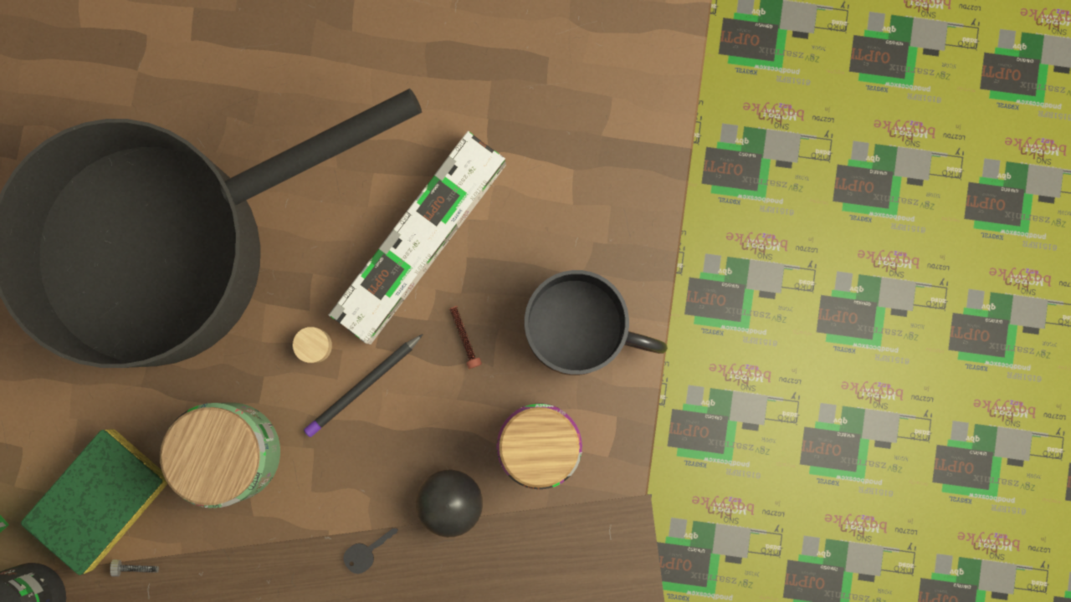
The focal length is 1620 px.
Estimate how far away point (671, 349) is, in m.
2.337
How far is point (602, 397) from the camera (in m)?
1.397
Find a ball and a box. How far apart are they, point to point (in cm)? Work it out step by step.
Ball: pixel (449, 503), depth ≈ 133.4 cm
Box: pixel (418, 238), depth ≈ 136.1 cm
Offset across the image ≈ 22.1 cm
Depth offset = 136.1 − 133.4 = 2.7 cm
Distance = √(offset across the image² + depth offset²) = √(22.1² + 2.7²) = 22.3 cm
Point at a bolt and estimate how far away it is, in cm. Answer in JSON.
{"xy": [120, 568], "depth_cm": 137.8}
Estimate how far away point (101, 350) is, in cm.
139.6
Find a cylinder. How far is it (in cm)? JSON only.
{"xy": [312, 344], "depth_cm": 137.7}
